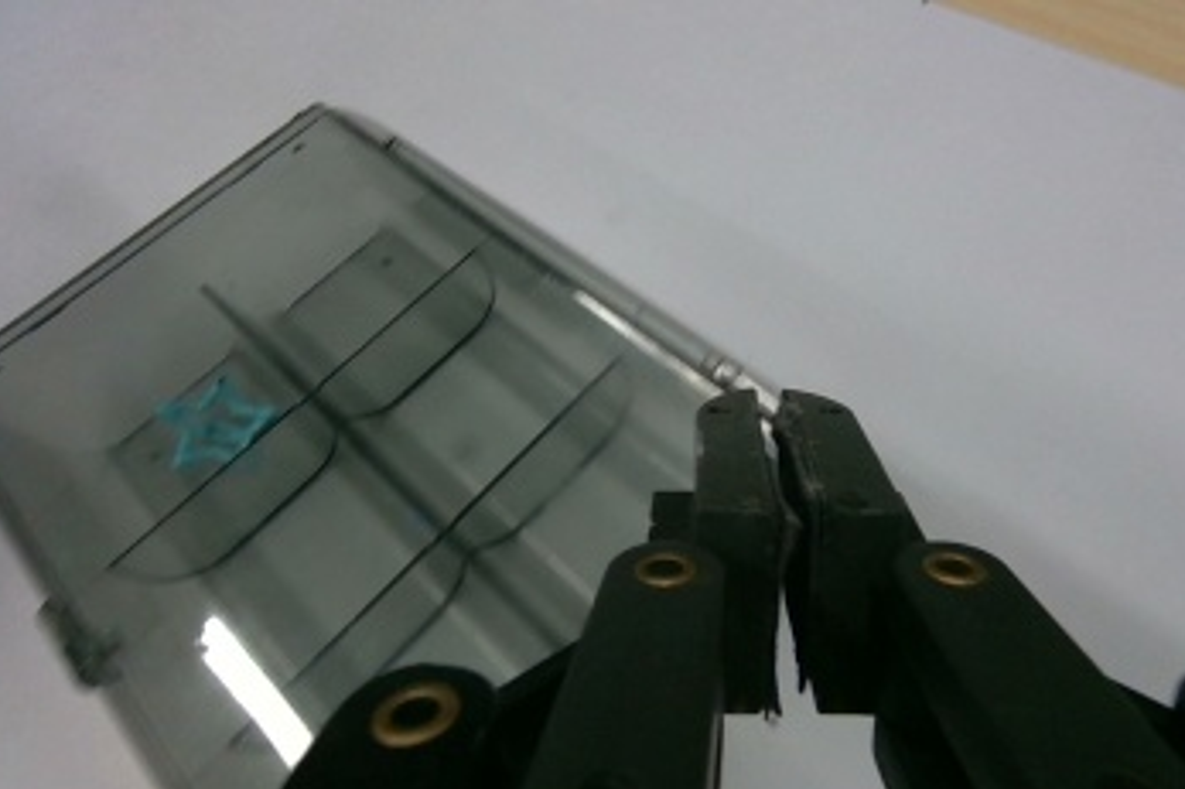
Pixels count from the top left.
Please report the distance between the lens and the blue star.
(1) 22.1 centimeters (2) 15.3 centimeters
(1) 22.1 centimeters
